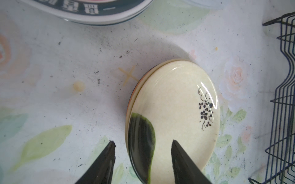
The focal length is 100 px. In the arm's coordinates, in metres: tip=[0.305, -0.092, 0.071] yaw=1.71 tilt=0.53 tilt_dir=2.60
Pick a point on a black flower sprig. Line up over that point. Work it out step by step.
Black flower sprig: pixel (204, 115)
Going straight down, the gripper lands at: (136, 137)
Error right in the picture ≈ 0.119 m
Error up in the picture ≈ 0.005 m
Picture right, in the arm's axes = (cos(yaw), sin(yaw)) = (cos(1.71), sin(1.71)) = (-0.139, 0.990)
Picture up, in the arm's axes = (-sin(yaw), cos(yaw)) = (-0.990, -0.139)
Move = error right × picture right + error up × picture up = 0.119 × (-0.139, 0.990) + 0.005 × (-0.990, -0.139) = (-0.021, 0.117) m
Target = tip + move = (0.305, -0.092) + (-0.021, 0.117) = (0.284, 0.025) m
Distance to move = √((-0.021)² + 0.117²) = 0.119 m
Lined up before moving (within 0.02 m)? 0.119 ≥ 0.02, so no
